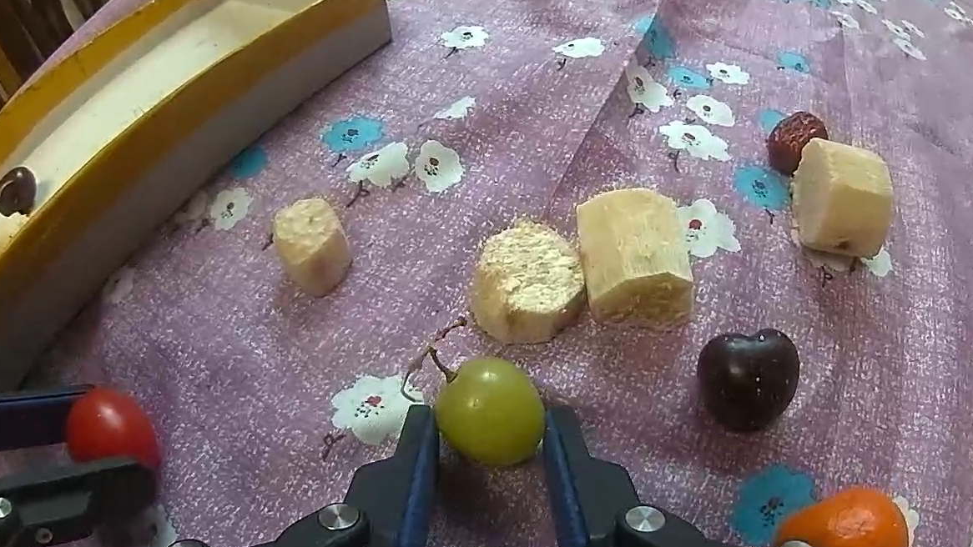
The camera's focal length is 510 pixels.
(1) If someone at the camera is told to take the leftmost of the two, which do they pick, the small chunk seen at (310, 242) or the orange fruit seen at (856, 528)?
Solution: the small chunk
(2) If the image were flipped so that left becomes right, which side of the small chunk seen at (310, 242) would the green grape seen at (490, 411) be on, left or right?
Solution: left
(3) If the larger chunk seen at (634, 249) were turned to face away from the orange fruit seen at (856, 528), which way would it face in the image, right or left?
Solution: left
(4) If depth keying removed only the more distant of the larger chunk seen at (634, 249) and the orange fruit seen at (856, 528), would the orange fruit seen at (856, 528) stay in the picture?
Solution: yes
(5) Reading the photo as a north-up map, which of the larger chunk seen at (634, 249) or the orange fruit seen at (856, 528) would you reach first when walking in from its northern edge?
Solution: the larger chunk
(6) Suppose a radar at the camera lens pinged once. Would the echo off the orange fruit seen at (856, 528) arrive before the echo off the small chunk seen at (310, 242)?
Solution: yes
